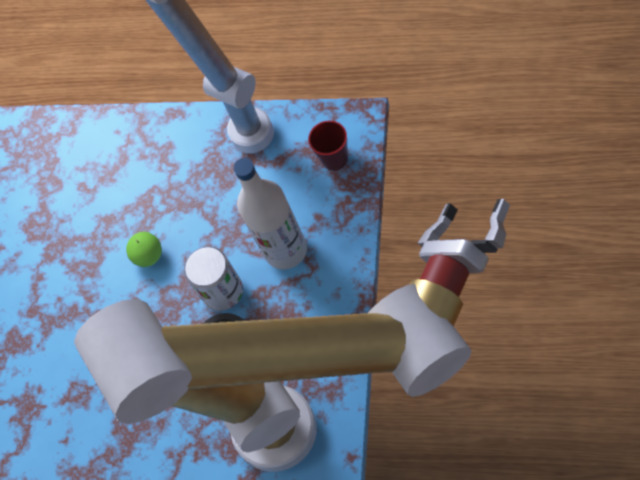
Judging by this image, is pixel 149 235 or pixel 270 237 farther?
pixel 149 235

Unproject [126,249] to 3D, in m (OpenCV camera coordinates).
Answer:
(-0.331, 0.016, 1.949)

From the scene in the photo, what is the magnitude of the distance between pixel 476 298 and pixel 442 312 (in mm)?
1178

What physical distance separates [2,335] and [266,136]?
0.57 metres

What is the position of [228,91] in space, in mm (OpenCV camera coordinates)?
(-150, -243, 1866)

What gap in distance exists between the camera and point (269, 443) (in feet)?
5.50

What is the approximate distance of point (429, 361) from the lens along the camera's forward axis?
144.0 centimetres

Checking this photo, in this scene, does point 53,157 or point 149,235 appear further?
point 53,157

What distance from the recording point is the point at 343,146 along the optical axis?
1918mm

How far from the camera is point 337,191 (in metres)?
1.97

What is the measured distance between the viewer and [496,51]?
9.548ft

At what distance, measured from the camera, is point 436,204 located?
2763 millimetres

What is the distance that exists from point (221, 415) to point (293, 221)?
0.41 metres

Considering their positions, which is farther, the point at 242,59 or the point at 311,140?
the point at 242,59

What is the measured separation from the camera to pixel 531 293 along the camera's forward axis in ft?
8.62

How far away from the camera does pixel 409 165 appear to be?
2820 mm

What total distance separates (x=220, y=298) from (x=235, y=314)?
5.7 cm

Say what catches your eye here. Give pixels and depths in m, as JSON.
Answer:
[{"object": "bottle", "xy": [269, 218], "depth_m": 1.759}, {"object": "cup", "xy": [329, 144], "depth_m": 1.995}]
